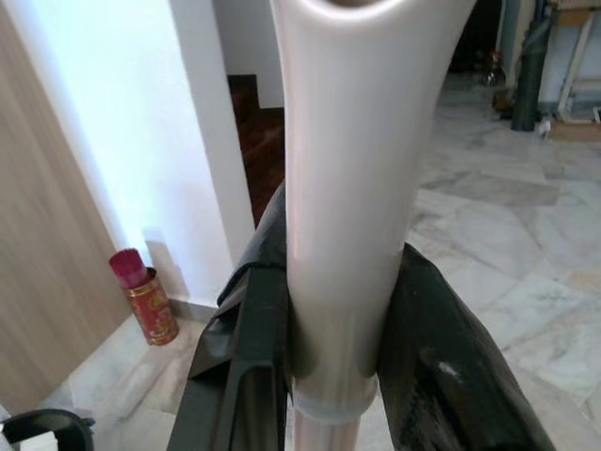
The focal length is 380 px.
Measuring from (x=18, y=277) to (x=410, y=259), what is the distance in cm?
109.1

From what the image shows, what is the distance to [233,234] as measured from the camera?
98.2 cm

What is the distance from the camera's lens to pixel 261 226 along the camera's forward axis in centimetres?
8.6

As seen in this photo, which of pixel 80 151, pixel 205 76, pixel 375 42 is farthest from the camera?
pixel 80 151

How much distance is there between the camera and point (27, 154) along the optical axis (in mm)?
899

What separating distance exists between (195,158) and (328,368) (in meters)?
0.84

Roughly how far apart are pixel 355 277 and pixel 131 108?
36.42 inches

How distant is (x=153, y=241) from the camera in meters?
1.07

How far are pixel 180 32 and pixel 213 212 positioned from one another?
0.39 m

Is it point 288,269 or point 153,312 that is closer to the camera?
point 288,269

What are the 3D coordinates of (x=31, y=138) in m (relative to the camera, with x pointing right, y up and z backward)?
(-0.658, 0.206, -0.903)

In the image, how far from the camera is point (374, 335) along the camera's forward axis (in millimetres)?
75

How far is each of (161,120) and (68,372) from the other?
2.456ft

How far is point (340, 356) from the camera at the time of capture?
0.251 ft

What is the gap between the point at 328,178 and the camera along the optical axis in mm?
58

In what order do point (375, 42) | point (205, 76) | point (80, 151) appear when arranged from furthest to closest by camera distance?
point (80, 151)
point (205, 76)
point (375, 42)

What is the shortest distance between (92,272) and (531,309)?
1264 mm

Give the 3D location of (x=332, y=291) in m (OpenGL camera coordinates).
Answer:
(0.005, -0.012, -0.066)

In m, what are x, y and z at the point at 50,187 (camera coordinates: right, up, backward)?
(-0.646, 0.094, -0.952)

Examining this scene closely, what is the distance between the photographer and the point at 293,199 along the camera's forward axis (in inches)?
2.45

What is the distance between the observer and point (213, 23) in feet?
2.68

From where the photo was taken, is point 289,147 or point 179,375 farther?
point 179,375

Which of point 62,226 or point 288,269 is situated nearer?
point 288,269
